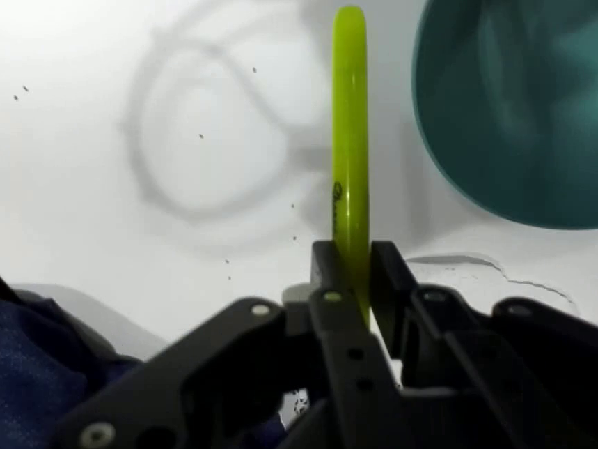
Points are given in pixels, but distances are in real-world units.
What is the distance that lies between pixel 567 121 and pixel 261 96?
17.5 cm

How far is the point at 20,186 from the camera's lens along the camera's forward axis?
1.114 ft

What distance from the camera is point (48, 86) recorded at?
30.0cm

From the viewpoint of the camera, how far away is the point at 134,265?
1.230 ft

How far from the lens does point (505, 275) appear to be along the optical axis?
1.219 ft

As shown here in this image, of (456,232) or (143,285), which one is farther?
(143,285)

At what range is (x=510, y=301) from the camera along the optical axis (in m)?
0.13

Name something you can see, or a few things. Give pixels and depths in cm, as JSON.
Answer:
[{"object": "yellow highlighter pen", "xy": [351, 126], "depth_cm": 15.2}]

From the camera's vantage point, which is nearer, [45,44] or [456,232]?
[45,44]

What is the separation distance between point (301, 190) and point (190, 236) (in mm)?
87

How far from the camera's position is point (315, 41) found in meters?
0.28

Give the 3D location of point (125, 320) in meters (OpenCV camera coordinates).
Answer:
(-0.141, 0.078, 0.405)

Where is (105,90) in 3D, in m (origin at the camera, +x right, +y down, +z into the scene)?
(-0.118, -0.081, 0.301)

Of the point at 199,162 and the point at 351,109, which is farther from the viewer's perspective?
the point at 199,162

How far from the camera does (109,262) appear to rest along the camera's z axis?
37.4cm

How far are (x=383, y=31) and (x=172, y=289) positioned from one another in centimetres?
23.6

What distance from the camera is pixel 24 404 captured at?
34.1 centimetres

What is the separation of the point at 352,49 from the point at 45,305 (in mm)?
341
